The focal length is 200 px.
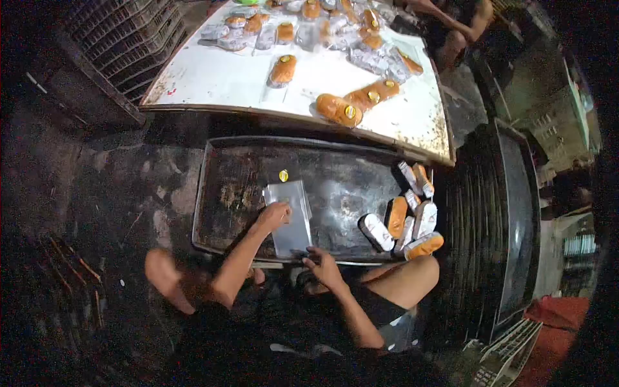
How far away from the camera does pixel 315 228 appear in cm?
63.0

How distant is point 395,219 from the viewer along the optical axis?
62.5 centimetres

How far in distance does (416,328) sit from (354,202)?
732mm

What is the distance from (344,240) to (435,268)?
311mm

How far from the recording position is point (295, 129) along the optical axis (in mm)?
688

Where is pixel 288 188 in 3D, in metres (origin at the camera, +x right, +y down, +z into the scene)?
(-0.056, -0.035, 0.647)

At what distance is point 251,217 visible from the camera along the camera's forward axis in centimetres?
62.3

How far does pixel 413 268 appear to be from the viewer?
48.4cm

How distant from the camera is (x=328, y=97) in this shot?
1.685ft

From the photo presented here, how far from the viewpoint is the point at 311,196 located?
645mm

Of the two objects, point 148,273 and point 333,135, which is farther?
point 333,135

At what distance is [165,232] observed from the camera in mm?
711

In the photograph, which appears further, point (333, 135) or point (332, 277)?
point (333, 135)

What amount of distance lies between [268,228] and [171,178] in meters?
0.593

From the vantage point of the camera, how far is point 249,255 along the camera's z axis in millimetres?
463

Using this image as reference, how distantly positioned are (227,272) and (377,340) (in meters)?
0.371

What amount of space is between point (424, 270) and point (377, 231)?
0.201 meters

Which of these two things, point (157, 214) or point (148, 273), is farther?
point (157, 214)

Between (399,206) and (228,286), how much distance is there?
0.578 metres

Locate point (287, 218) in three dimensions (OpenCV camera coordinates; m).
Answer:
(-0.056, 0.059, 0.604)

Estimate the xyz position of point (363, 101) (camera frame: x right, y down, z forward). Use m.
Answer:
(0.172, -0.289, 0.520)
